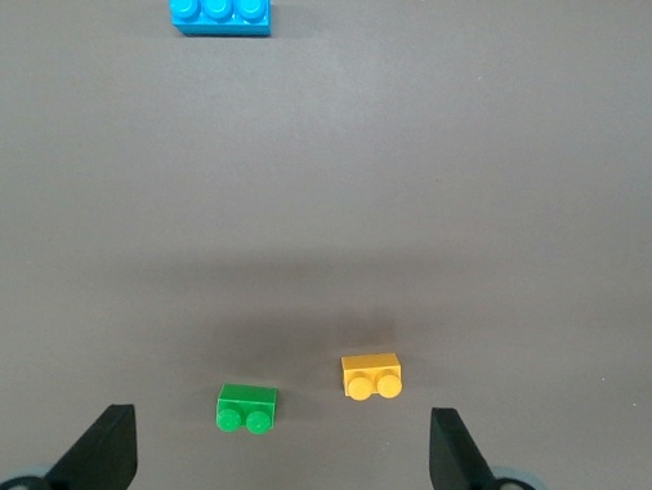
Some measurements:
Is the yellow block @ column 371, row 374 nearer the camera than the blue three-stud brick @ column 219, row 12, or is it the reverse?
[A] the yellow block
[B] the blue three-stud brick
[B]

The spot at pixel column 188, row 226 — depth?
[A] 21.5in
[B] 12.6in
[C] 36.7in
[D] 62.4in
[A]

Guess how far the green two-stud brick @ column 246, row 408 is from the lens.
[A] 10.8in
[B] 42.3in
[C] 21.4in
[C]

